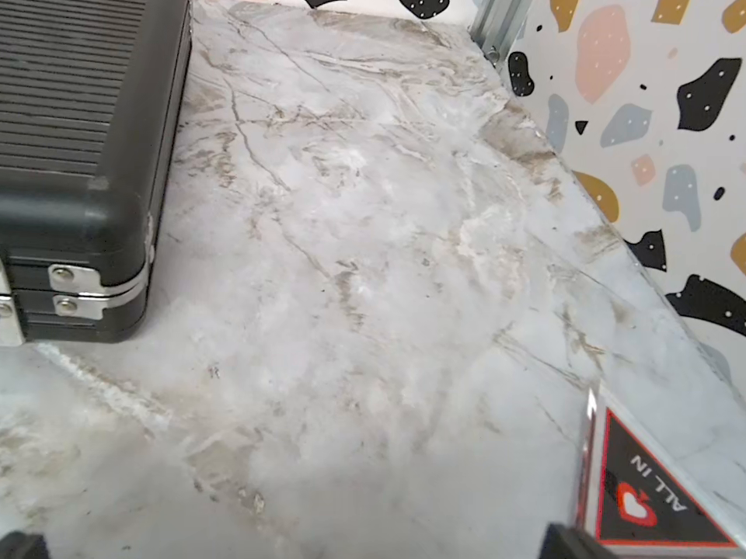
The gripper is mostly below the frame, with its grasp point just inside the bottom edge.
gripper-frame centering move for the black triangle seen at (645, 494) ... Right 12.3 centimeters / down 6.6 centimeters.
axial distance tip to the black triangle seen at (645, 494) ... 7.0 centimeters.
